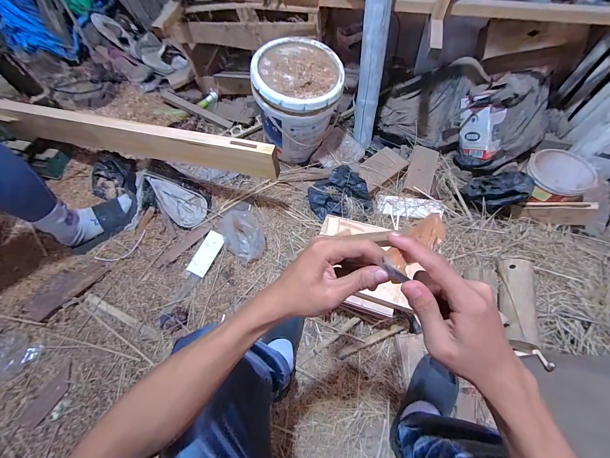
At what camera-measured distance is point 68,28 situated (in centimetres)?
126.2

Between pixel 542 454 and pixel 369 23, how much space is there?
964 millimetres

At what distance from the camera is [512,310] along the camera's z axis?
673mm

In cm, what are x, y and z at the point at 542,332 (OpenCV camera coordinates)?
(65.3, 28.4, 71.7)

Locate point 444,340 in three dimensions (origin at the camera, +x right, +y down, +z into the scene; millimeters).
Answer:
(114, 91, 214)

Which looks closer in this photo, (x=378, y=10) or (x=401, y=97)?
(x=378, y=10)

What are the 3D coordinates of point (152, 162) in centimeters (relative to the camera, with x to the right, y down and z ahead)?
(-54.6, -23.8, 93.5)

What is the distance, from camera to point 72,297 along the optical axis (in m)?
0.80

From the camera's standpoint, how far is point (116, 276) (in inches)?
33.39

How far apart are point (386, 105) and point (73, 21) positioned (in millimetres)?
1543

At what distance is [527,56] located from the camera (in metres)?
0.98

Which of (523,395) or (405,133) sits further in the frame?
(405,133)

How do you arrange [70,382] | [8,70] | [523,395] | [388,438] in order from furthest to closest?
[8,70] → [70,382] → [388,438] → [523,395]

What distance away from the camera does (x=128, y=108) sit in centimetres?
110.0

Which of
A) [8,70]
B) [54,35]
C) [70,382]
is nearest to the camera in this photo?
[70,382]

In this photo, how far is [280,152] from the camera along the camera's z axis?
3.306ft

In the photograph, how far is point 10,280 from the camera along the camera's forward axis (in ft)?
2.72

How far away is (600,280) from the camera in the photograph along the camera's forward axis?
714mm

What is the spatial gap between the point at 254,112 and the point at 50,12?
3.678 ft

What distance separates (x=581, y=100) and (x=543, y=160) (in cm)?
31.9

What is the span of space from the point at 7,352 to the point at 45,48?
1348 millimetres

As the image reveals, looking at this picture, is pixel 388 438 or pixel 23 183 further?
pixel 23 183

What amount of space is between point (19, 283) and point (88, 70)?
1066mm
